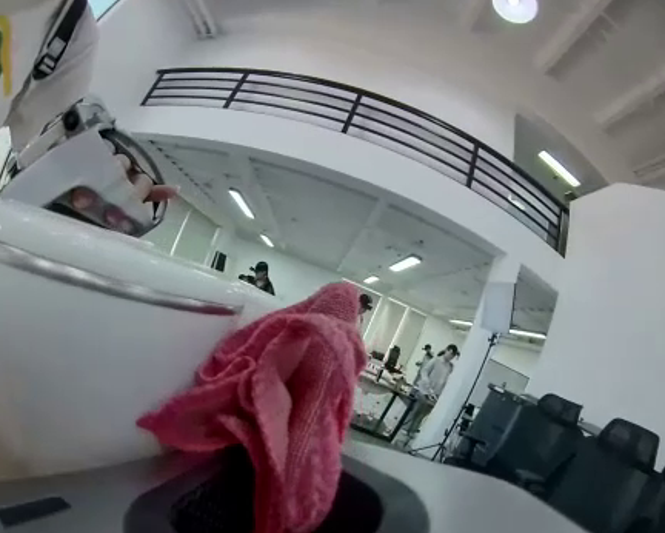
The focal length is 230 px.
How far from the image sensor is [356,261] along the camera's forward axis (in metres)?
4.578

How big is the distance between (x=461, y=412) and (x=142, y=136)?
204.07 inches

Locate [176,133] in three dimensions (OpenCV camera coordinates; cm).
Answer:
(-193.2, -188.8, 256.6)

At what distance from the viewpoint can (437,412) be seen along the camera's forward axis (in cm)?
218.9

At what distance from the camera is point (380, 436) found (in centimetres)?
216.1

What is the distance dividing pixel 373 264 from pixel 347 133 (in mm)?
2481

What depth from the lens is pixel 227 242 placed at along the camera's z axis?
4.271 metres

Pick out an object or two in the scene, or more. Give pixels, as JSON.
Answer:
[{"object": "white round kettle", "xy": [57, 359]}, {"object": "red cloth", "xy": [274, 384]}]

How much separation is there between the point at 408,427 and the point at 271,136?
426.7cm

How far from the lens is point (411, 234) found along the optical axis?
3684mm

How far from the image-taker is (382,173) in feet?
8.206

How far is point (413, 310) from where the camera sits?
4.588 m

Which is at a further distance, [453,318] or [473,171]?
[453,318]

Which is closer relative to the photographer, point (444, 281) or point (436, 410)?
point (436, 410)

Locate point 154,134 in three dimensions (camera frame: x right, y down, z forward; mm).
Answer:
(-2341, -2016, 2602)

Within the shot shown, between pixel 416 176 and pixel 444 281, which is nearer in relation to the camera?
pixel 416 176

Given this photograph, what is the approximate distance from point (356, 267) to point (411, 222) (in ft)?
5.031

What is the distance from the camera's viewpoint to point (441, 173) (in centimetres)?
250.8
